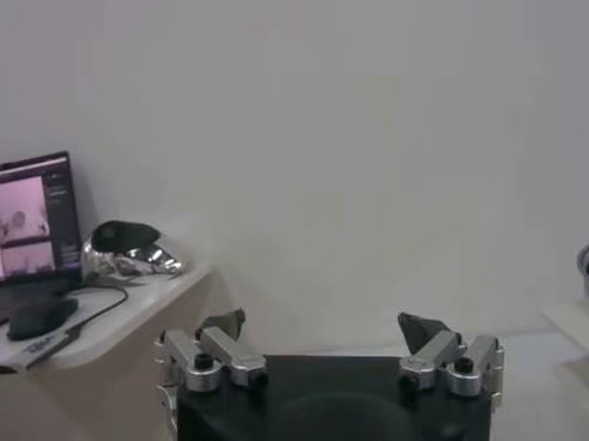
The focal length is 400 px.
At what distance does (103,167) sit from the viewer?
0.797 metres

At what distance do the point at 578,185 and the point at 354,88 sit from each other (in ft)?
1.285

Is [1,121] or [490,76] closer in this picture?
[490,76]

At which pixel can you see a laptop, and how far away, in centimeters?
(1, 221), 82.4 centimeters

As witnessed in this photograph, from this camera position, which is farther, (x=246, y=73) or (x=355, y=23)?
(x=246, y=73)

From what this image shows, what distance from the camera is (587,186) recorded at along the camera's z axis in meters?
0.602

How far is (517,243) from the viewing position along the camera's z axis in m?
0.640

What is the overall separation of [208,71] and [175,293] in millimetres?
395

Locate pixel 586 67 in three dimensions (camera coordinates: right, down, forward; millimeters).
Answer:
(443, -232, 579)

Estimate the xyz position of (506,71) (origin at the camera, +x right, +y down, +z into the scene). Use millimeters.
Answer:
(334, -235, 605)

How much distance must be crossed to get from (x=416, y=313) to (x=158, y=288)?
0.445 metres

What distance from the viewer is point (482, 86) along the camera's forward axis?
61.7 cm

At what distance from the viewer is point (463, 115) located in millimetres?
629

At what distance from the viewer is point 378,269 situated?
2.299 feet

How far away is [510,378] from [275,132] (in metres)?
0.537

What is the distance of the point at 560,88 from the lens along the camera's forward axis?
23.27 inches

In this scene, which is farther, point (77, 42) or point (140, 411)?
point (140, 411)

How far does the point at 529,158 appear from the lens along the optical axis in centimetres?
61.6
